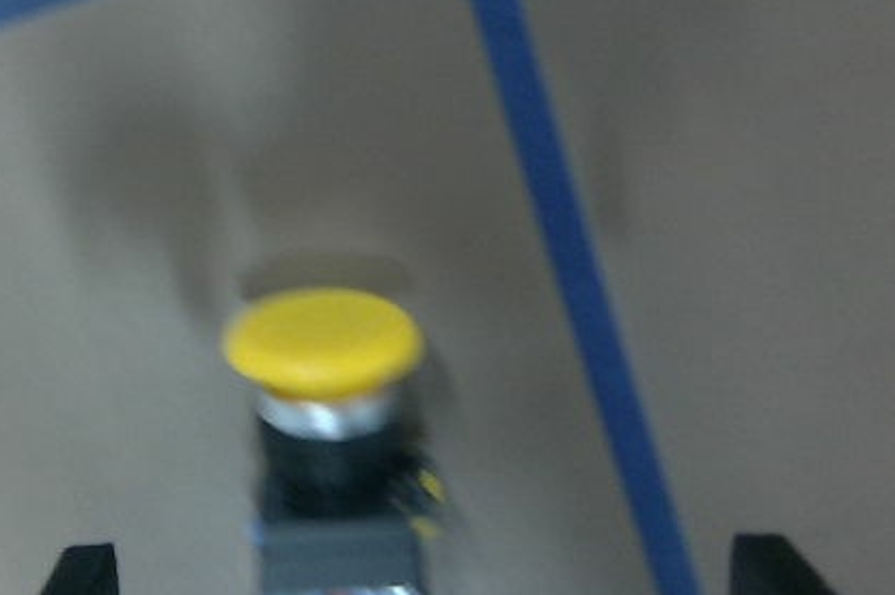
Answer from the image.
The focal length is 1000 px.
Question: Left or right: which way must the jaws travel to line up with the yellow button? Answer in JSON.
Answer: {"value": "left"}

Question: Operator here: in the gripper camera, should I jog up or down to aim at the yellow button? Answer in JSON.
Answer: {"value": "up"}

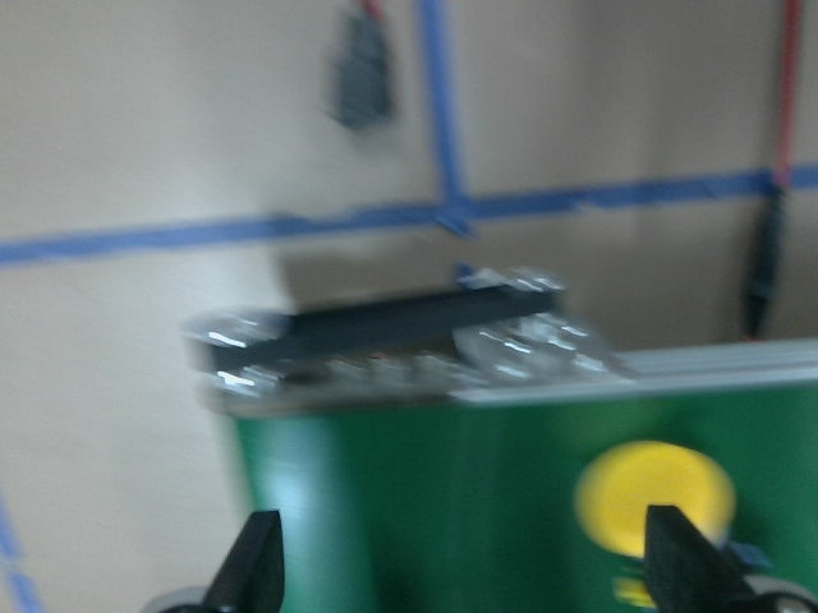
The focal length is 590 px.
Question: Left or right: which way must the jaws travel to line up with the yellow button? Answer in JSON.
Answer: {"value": "right"}

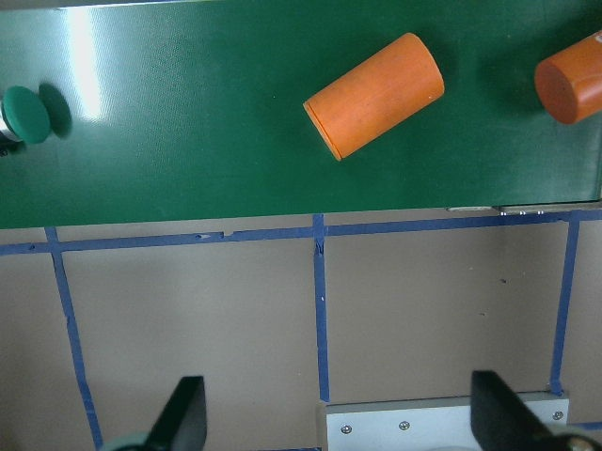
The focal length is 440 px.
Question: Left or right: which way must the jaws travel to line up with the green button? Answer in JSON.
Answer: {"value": "left"}

